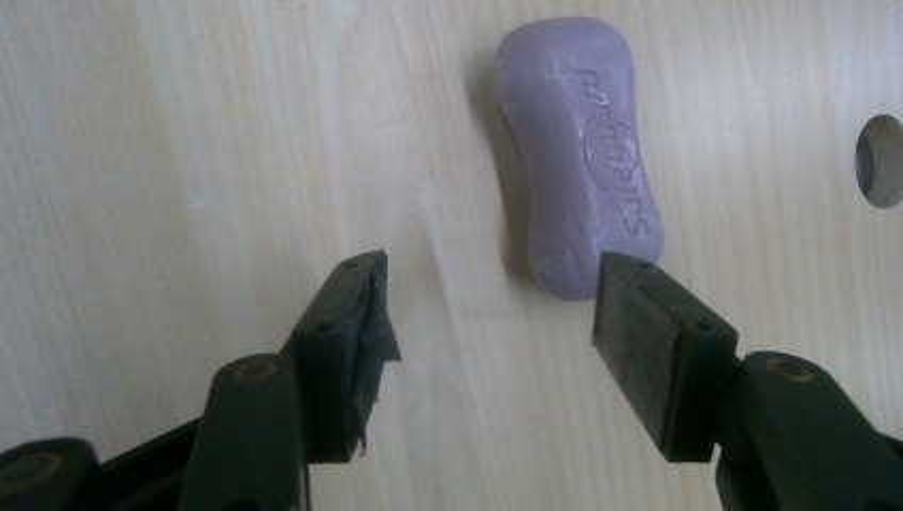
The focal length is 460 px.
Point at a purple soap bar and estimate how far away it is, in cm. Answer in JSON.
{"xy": [563, 58], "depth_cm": 13.9}
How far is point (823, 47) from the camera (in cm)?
23.0
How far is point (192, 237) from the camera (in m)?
0.135
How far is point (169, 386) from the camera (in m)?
0.135
